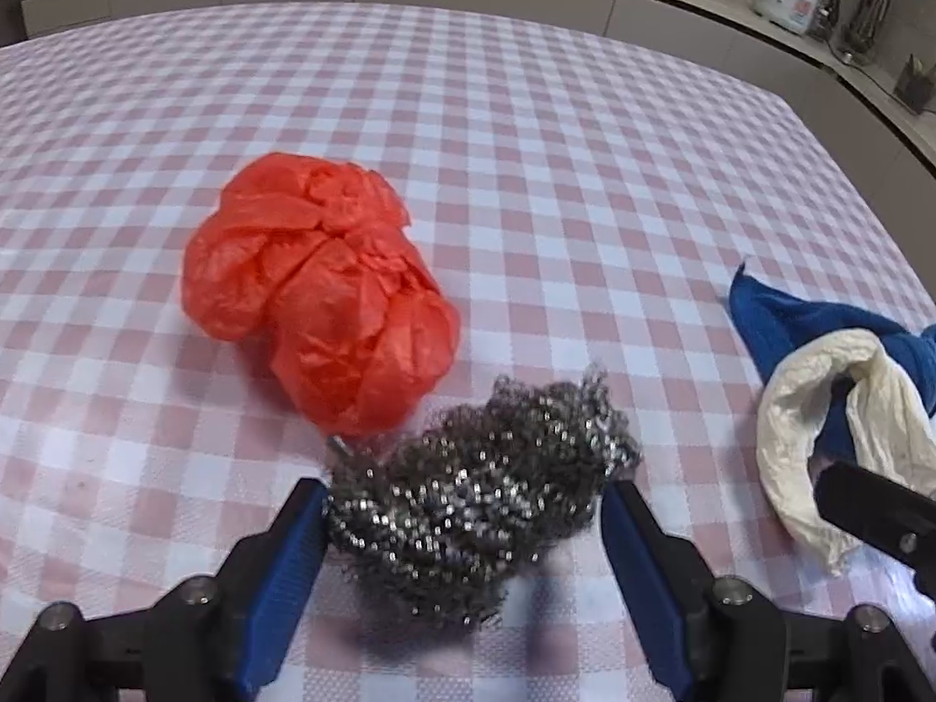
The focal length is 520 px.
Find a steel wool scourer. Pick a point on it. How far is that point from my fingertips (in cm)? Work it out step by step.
Where the fingertips would meet: pixel (458, 490), depth ≈ 13.1 cm
Steel wool scourer: pixel (477, 500), depth ≈ 11.0 cm
Forward = object depth − fingertip depth = 11.0 − 13.1 = -2.1 cm
Right of the fingertips ≈ 0.4 cm
Down from the fingertips ≈ -0.3 cm
Total distance = √(forward² + right² + down²) = √((-2.1)² + 0.4² + (-0.3)²) = 2.2 cm
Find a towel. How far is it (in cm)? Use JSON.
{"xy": [843, 447], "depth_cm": 16.5}
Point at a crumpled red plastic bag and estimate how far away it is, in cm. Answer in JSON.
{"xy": [325, 306], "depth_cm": 13.0}
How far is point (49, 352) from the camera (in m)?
0.151
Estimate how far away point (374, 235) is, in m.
0.145
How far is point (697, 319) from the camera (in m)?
0.206
